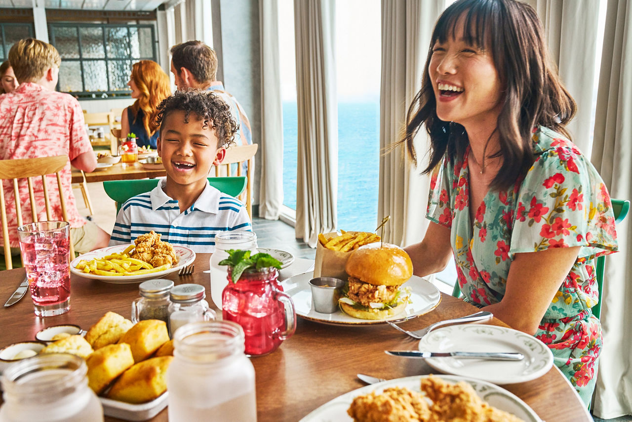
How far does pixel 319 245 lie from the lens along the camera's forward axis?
1.12 metres

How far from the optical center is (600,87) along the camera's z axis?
1881mm

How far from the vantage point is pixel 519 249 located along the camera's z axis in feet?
3.83

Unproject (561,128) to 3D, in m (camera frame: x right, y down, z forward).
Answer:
(0.64, -0.21, 1.35)

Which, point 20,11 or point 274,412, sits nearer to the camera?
point 274,412

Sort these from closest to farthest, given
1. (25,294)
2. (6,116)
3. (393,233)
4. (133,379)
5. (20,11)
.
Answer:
(133,379), (25,294), (6,116), (393,233), (20,11)

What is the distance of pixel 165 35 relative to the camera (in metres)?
11.4

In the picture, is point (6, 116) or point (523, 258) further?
point (6, 116)

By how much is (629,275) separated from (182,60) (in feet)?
9.60

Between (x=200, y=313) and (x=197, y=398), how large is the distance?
0.24 meters

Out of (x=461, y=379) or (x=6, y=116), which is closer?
(x=461, y=379)

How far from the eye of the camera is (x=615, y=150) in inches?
71.9

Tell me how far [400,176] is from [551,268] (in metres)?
2.12

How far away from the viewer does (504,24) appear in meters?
1.23

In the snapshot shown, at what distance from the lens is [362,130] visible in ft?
57.7

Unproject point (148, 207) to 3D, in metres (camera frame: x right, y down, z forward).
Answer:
(-0.57, -0.01, 1.78)

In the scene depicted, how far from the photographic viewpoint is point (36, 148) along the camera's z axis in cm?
281

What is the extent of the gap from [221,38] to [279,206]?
1846 mm

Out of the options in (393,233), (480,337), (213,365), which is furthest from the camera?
(393,233)

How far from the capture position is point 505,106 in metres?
1.24

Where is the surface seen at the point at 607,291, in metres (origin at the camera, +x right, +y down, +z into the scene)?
(1.08, 0.30, 1.92)

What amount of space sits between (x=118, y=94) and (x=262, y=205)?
751cm

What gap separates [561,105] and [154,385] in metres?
1.16
